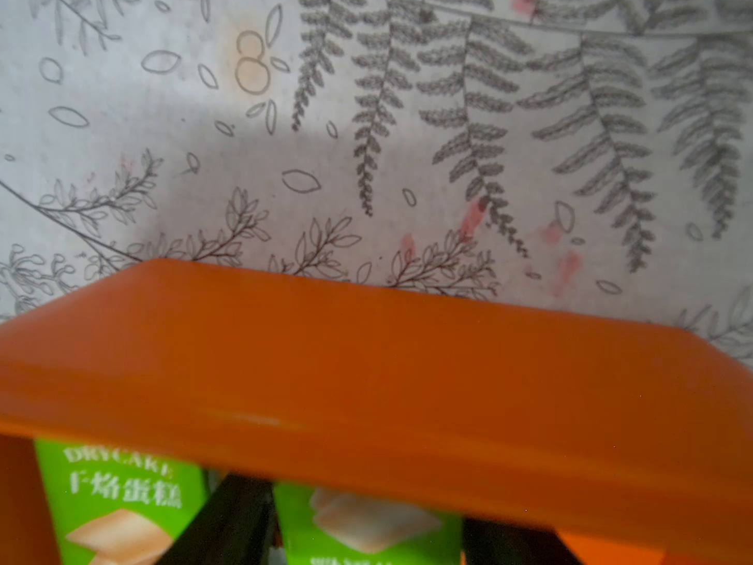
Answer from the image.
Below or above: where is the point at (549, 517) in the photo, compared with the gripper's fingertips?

Below.

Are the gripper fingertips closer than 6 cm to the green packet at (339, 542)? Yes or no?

Yes.

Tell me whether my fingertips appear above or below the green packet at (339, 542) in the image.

Above.

